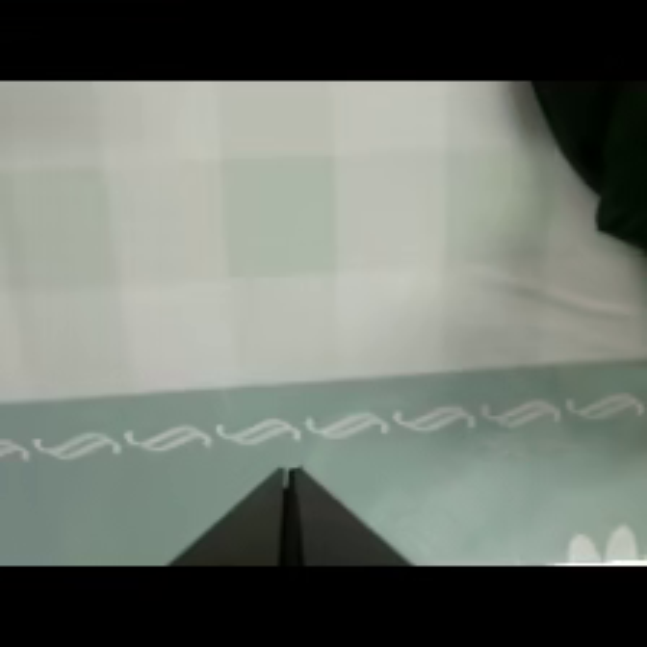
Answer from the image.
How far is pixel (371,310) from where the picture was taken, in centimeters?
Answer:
28.5 centimeters
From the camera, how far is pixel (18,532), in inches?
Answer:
11.7 inches
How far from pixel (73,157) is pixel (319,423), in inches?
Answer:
5.9 inches
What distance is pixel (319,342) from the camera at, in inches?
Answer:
11.3 inches
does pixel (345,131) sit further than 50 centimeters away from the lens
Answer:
No
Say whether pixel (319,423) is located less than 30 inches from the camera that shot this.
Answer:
Yes
